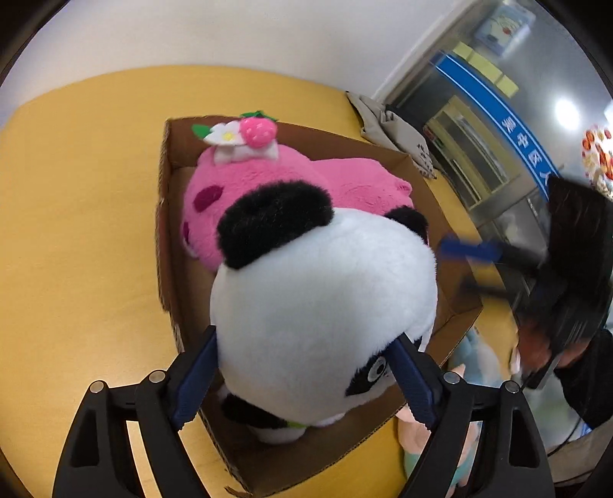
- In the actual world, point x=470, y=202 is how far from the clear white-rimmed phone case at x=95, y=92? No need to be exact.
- Not found
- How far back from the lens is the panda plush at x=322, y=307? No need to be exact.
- 9 cm
